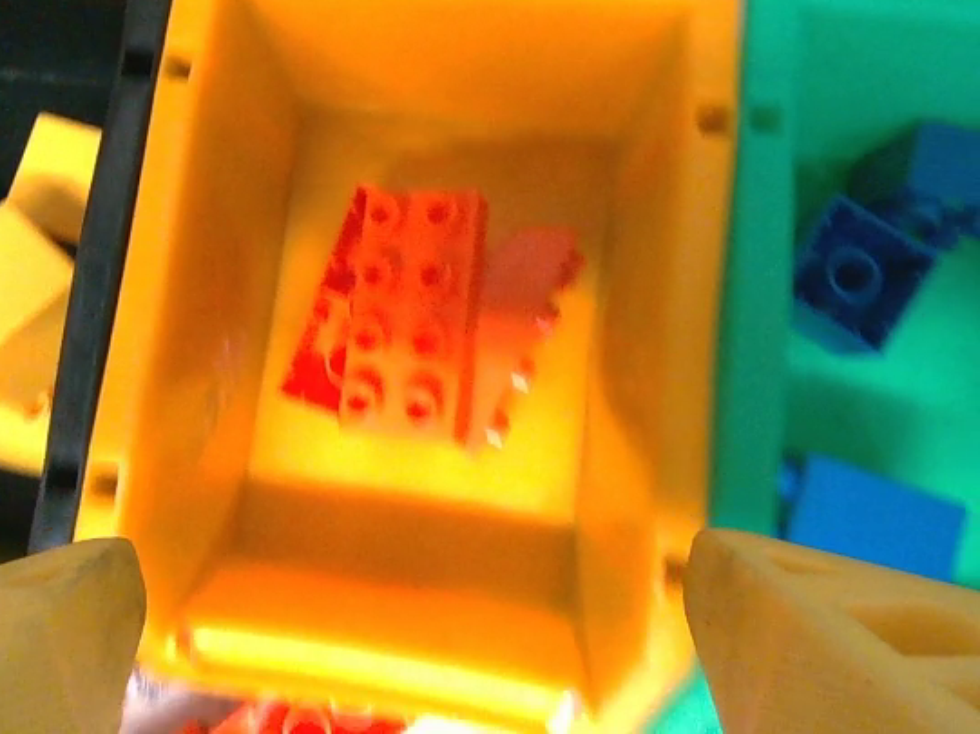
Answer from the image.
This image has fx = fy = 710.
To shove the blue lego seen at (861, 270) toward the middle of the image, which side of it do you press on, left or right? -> right
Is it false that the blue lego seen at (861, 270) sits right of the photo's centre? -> no
